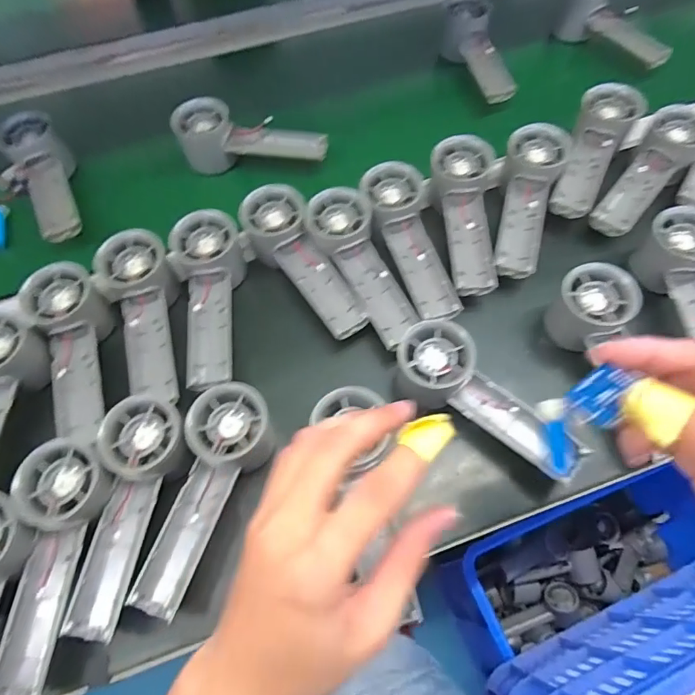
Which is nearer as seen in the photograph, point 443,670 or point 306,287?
point 306,287

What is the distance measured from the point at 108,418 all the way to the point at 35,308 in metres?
0.127

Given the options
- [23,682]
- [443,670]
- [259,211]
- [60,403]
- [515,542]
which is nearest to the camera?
[23,682]

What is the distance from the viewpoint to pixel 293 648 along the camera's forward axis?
0.184 meters

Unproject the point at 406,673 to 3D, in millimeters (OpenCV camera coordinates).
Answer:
(58, 320, 459)

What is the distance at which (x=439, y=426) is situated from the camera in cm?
20.8

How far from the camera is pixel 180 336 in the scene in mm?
398

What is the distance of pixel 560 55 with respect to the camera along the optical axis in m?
0.624

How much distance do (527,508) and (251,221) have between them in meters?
0.337

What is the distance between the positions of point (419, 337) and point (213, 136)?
315 mm

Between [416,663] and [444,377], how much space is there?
329 mm

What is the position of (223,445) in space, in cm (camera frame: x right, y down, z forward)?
(-9.0, 7.1, 33.9)

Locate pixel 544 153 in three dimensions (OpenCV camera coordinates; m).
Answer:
(0.188, -0.185, 0.447)

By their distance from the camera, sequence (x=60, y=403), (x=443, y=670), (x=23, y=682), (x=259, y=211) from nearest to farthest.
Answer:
(x=23, y=682) < (x=60, y=403) < (x=259, y=211) < (x=443, y=670)

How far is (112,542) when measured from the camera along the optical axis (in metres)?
0.326

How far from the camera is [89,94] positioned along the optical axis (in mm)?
902

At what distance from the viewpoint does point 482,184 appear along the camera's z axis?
439mm

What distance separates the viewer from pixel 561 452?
34.8cm

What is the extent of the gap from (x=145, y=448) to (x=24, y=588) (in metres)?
0.115

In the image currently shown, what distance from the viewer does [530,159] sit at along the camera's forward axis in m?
0.449

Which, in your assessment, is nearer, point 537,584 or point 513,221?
point 513,221

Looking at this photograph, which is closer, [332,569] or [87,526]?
[332,569]

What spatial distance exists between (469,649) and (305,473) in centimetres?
93.8
